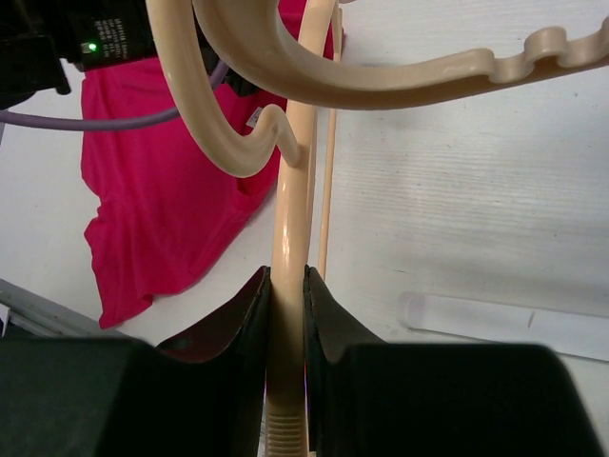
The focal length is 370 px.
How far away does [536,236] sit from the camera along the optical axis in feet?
0.959

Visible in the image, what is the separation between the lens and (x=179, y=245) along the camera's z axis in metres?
0.448

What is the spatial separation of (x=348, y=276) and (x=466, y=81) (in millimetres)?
275

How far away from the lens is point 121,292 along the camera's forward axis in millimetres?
480

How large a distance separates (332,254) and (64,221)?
44.5 centimetres

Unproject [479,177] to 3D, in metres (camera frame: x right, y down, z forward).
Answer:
(0.148, -0.048, 0.315)

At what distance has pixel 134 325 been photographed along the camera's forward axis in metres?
0.477

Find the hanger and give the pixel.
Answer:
[290, 190]

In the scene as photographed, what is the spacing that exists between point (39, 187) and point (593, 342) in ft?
2.436

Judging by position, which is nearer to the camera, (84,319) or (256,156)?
(256,156)

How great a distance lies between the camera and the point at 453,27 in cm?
33.8

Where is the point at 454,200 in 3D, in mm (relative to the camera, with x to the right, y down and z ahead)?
(130, -29, 322)

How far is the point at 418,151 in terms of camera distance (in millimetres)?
341

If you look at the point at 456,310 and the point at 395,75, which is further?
the point at 456,310

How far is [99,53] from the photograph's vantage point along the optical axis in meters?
0.260

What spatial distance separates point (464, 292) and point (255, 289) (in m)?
0.248

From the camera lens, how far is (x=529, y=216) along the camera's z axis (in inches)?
11.65
